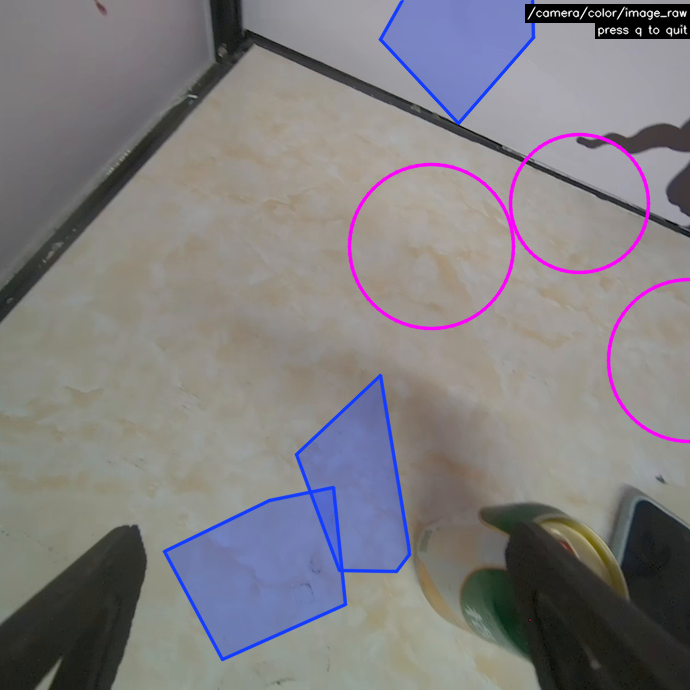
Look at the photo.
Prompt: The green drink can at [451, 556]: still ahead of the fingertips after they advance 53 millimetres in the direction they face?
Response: Yes.

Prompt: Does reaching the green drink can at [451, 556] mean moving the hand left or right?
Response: right

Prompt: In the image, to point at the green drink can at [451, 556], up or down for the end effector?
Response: down

